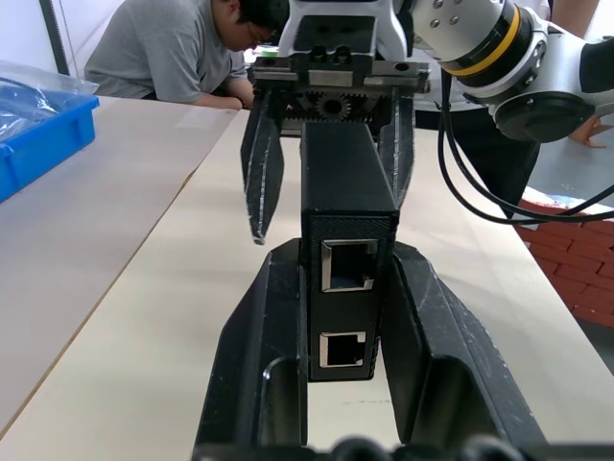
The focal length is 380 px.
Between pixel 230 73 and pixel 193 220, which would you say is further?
pixel 230 73

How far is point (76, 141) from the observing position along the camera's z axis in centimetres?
49.5

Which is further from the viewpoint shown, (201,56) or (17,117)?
(201,56)

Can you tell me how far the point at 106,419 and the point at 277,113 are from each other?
20.6 cm

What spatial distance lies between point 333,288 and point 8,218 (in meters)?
0.440

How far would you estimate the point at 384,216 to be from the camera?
7.3 centimetres

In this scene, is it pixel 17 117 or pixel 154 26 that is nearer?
pixel 17 117

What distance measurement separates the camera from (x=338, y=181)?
8.1 cm

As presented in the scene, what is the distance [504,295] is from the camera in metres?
0.342

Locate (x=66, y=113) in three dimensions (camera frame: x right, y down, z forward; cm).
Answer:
(-29.0, -14.2, 45.1)

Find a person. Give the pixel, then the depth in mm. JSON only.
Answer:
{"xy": [181, 49], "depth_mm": 977}

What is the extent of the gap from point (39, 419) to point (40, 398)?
0.015 metres

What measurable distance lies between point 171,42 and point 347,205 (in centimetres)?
107.2

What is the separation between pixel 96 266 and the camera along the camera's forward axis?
0.335m

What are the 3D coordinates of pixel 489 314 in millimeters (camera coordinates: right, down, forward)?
(156, 71, 321)

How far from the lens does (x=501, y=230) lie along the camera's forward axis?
16.77 inches

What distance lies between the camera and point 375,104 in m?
0.167

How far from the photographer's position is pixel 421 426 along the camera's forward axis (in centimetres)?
6.8
